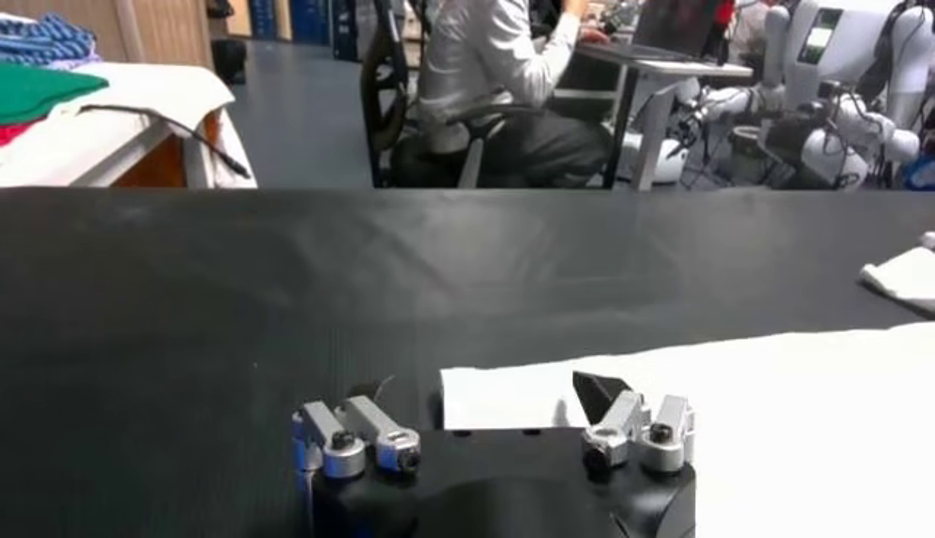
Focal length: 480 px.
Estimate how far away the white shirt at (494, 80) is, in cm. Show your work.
Real size ≈ 38.7 cm
Edges: (424, 58), (548, 97)
Apparent size = √((548 - 424)² + (97 - 58)²) = 130 px
Distance from the camera = focal length × real size / apparent size = 480 × 38.7 / 130 = 142.9 cm
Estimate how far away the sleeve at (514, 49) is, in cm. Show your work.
Real size ≈ 26.9 cm
Edges: (475, 38), (567, 65)
Apparent size = √((567 - 475)² + (65 - 38)²) = 96 px
Distance from the camera = focal length × real size / apparent size = 480 × 26.9 / 96 = 134.5 cm
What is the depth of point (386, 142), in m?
1.556
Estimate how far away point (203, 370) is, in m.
0.249
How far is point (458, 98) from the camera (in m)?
1.424
